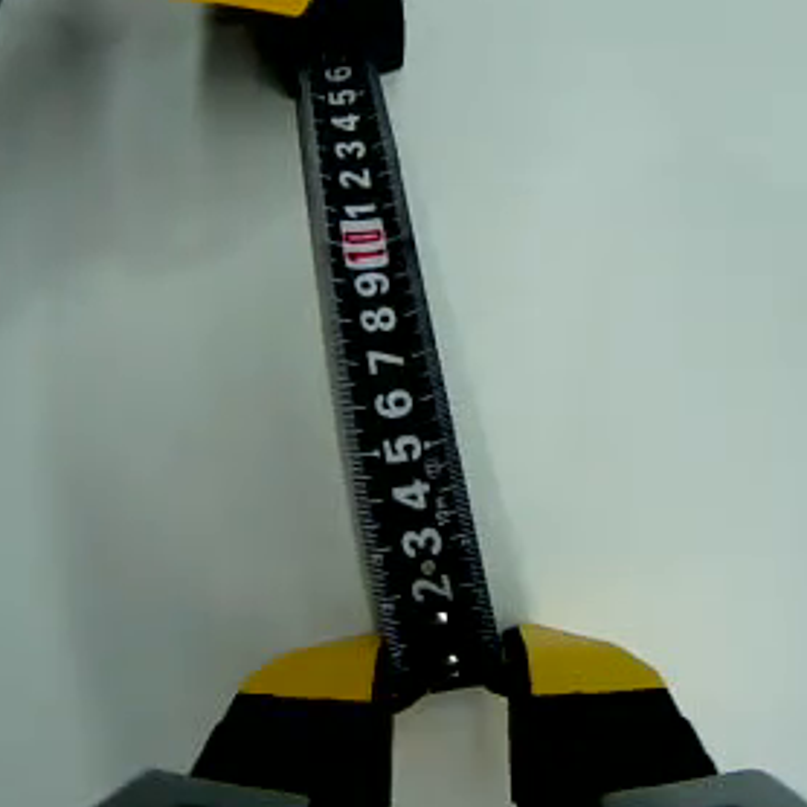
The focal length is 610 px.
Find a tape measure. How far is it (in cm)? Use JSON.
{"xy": [419, 538], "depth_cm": 11.8}
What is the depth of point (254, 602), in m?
0.129
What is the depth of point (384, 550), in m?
0.117
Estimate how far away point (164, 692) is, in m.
0.122
